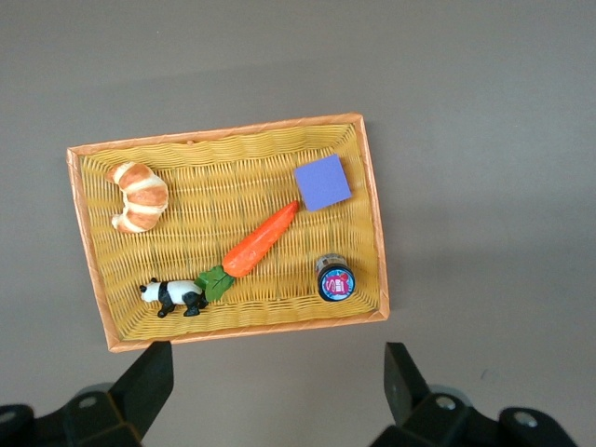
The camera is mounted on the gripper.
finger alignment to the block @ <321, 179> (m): 0.037 right; 0.098 up
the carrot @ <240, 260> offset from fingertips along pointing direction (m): 0.337
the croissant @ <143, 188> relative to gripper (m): 0.202 left; 0.086 up; 0.330 forward
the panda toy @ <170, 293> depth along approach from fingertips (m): 0.349
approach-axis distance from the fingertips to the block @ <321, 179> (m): 0.319
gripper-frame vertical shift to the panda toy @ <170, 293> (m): 0.064 down
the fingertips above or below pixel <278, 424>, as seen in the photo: above
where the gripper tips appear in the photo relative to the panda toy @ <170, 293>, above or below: below
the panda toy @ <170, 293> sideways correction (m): 0.177 left
